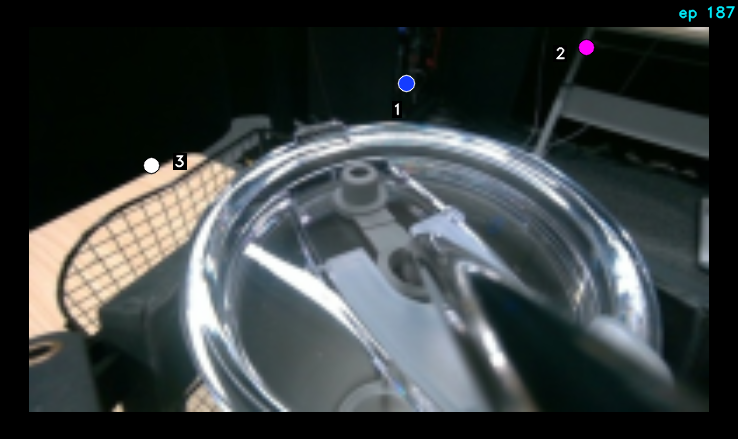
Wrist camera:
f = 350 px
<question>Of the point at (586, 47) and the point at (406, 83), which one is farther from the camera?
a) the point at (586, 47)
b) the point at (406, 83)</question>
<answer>b)</answer>
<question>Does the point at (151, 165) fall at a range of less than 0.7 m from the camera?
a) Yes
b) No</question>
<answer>b)</answer>
